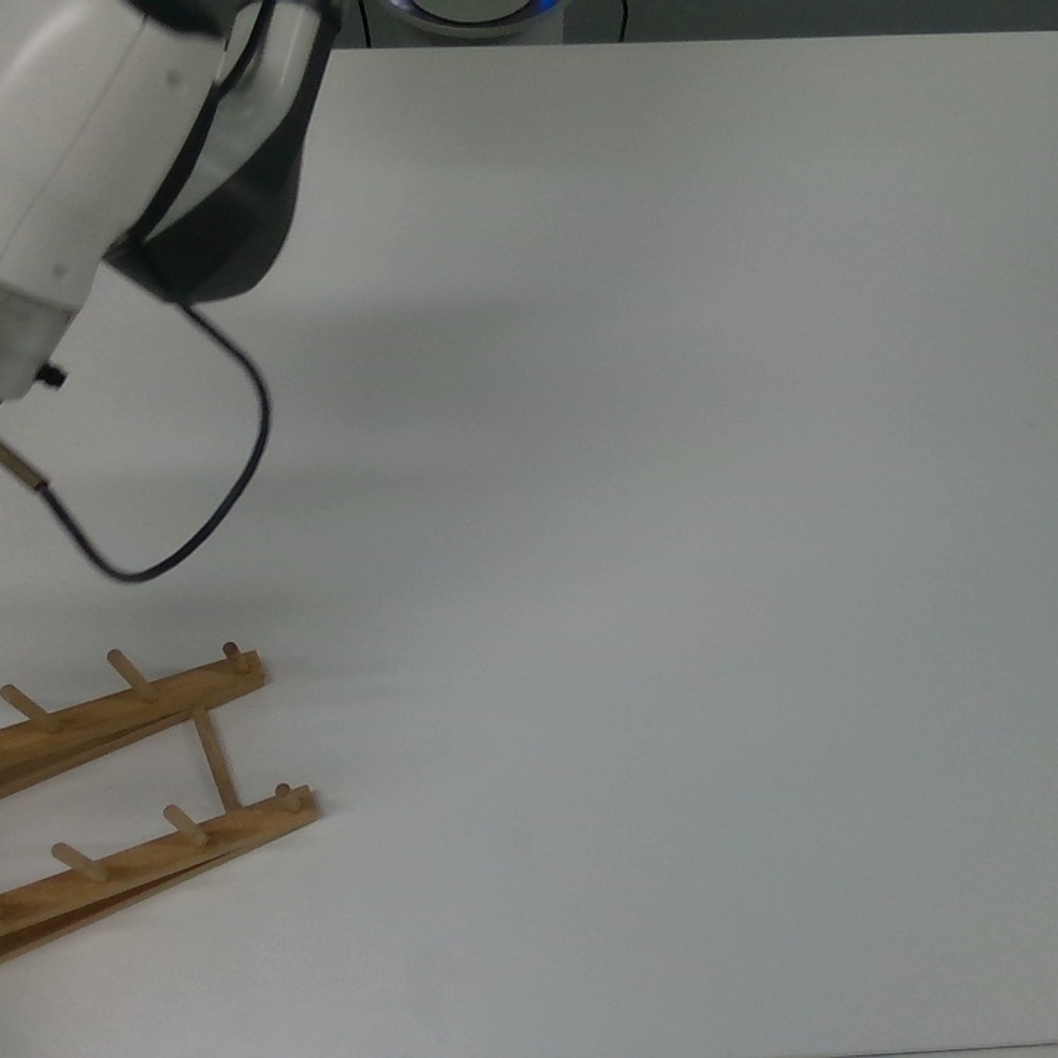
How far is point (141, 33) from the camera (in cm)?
47.5
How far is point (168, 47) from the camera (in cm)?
48.2
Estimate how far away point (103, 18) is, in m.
0.468
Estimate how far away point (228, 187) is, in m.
0.592
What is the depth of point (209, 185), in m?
0.587
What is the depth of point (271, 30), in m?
0.620
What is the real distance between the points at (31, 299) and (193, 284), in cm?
12.3
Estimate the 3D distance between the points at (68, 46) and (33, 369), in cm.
12.8
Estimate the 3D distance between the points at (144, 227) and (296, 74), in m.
0.106
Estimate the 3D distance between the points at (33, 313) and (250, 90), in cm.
17.2
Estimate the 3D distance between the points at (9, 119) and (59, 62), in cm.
2.7
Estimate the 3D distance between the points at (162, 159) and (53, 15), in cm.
6.3
